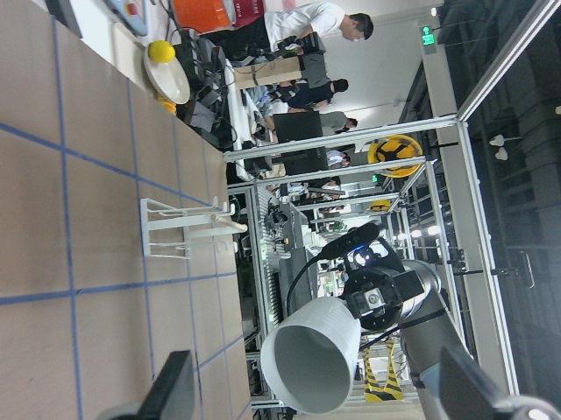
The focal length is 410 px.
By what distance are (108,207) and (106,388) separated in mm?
323

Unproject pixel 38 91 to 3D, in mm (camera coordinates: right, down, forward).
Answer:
(-381, -187, 630)

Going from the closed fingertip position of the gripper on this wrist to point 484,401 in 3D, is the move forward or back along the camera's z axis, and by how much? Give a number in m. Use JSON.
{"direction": "back", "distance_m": 0.048}

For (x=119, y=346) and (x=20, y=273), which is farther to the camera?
(x=119, y=346)

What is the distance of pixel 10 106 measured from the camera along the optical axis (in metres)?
0.570

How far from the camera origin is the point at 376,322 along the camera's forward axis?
0.472 m

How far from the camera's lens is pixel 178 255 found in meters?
1.063

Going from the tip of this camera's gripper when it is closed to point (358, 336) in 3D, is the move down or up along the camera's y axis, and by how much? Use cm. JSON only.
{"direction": "down", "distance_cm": 7.5}

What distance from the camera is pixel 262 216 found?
2240mm

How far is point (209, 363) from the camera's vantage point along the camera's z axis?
1.172m

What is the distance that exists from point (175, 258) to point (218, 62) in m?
0.841

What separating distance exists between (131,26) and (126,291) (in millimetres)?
796

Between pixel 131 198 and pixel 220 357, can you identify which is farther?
pixel 220 357

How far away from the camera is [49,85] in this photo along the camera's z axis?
657 mm

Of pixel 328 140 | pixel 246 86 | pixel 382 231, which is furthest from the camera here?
pixel 246 86

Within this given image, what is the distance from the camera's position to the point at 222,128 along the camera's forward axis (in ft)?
5.215

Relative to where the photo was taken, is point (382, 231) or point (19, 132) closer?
point (382, 231)

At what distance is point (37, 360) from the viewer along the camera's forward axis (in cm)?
55.6

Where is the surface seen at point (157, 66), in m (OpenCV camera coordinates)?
(-0.373, -0.431, 1.208)

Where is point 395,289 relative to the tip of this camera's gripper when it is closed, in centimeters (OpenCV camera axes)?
(11.5, 3.1, 30.0)

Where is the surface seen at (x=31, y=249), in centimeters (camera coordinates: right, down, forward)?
(-35.6, 5.4, 57.5)

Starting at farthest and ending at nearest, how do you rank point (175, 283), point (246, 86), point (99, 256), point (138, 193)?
point (246, 86), point (175, 283), point (138, 193), point (99, 256)

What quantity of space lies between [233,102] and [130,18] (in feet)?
3.827

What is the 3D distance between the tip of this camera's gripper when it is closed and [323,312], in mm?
253

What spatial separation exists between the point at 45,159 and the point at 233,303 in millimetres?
975

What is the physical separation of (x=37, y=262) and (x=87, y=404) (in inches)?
9.65

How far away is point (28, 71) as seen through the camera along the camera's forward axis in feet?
2.016
